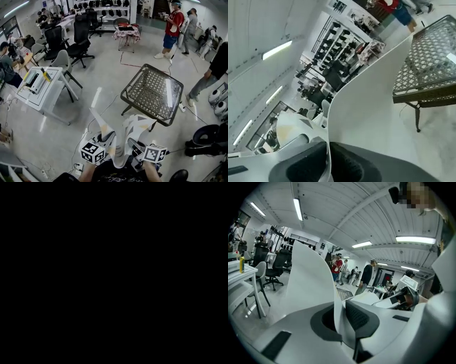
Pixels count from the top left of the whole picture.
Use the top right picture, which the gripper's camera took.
Operator: What is the depth value of pixel (259,79)?
a) 3.8 m
b) 9.4 m
c) 2.4 m
d) 6.0 m
Robot: c
Operator: Is pixel (337,36) further away from the camera than pixel (283,32)?
a) No
b) Yes
Robot: b
Operator: From the camera's point of view, is pixel (270,60) more than 4 m away?
a) No
b) Yes
Robot: a
Operator: i need the depth for pixel (260,84)
a) 1.5 m
b) 4.6 m
c) 2.6 m
d) 8.0 m
Robot: c
Operator: In this picture, how far from the camera is pixel (338,51)?
a) 1.6 m
b) 0.8 m
c) 3.3 m
Robot: c
Operator: Give me the depth of pixel (327,49).
a) 1.6 m
b) 6.9 m
c) 3.3 m
Robot: c
Operator: Please compute the straight-line distance between pixel (270,60) and pixel (327,49).
a) 4.4 m
b) 2.1 m
Robot: b
Operator: Give the 3D distance separating pixel (337,36) and pixel (338,51).
a) 0.2 m
b) 0.5 m
c) 0.3 m
Robot: b
